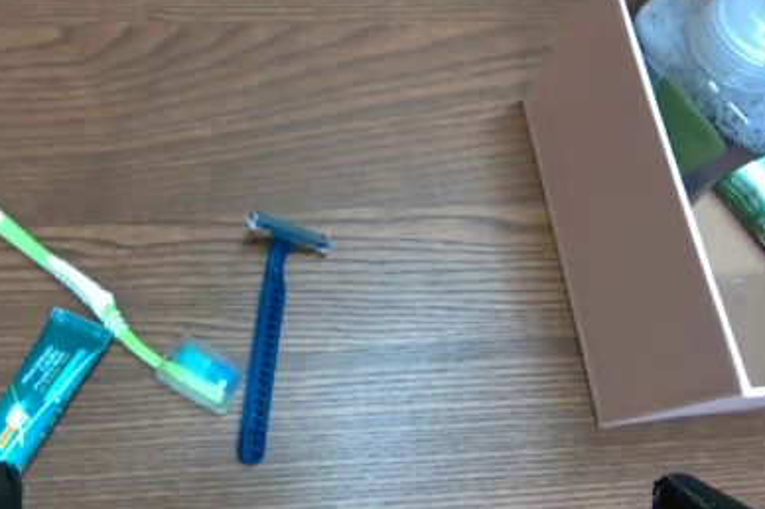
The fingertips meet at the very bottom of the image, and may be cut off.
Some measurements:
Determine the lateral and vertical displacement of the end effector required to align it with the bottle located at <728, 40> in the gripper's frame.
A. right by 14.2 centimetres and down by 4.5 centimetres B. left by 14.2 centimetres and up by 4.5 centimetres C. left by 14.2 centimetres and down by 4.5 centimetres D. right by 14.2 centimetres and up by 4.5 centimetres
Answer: D
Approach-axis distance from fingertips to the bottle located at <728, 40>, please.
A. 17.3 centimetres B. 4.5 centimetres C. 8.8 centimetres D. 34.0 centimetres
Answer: A
